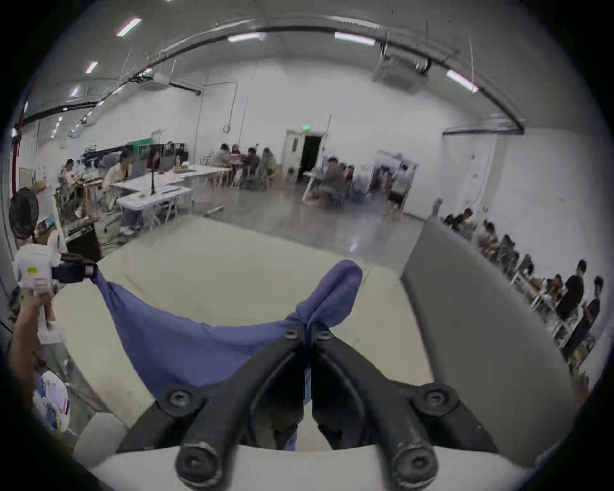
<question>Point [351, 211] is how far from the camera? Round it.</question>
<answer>490 centimetres</answer>
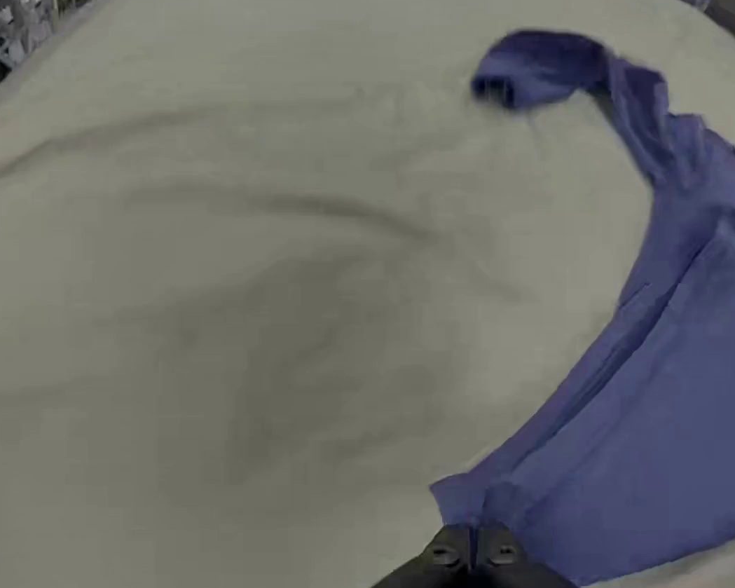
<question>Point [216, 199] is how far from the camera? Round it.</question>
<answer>28 centimetres</answer>
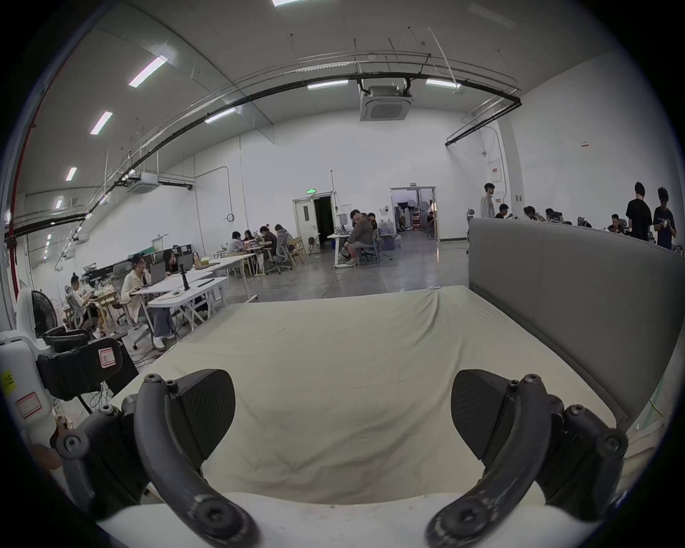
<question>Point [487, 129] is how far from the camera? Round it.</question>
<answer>502 centimetres</answer>
